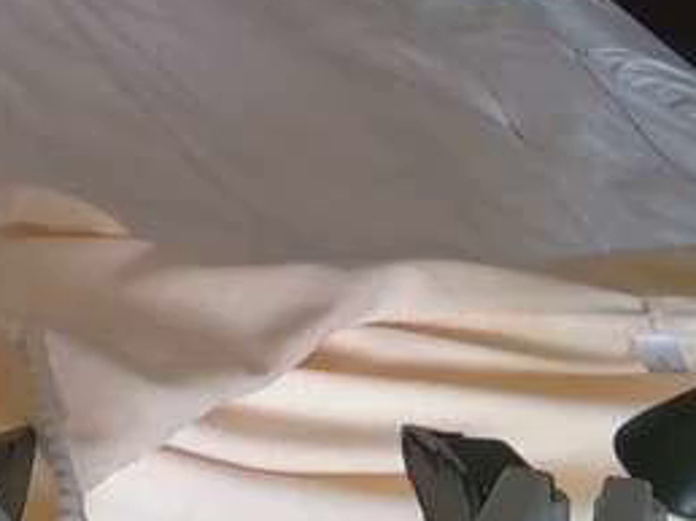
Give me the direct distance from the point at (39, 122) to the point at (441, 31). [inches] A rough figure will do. 31 inches
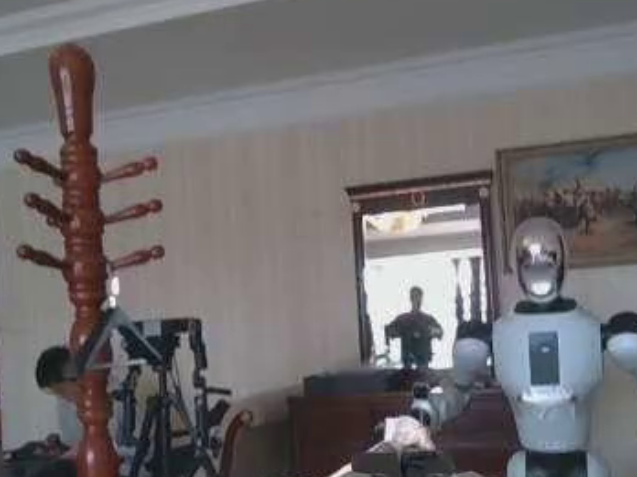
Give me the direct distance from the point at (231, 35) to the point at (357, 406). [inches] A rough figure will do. 69 inches
